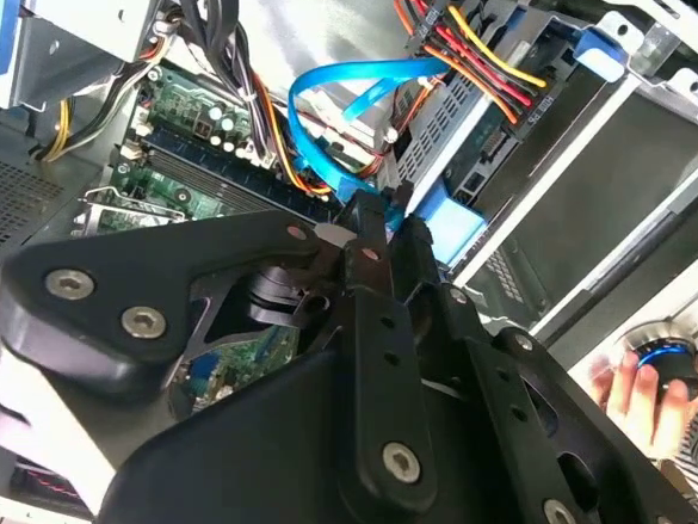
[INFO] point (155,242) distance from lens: 8.6 cm.
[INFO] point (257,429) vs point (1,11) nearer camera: Point (257,429).
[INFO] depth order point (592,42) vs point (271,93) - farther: Point (271,93).
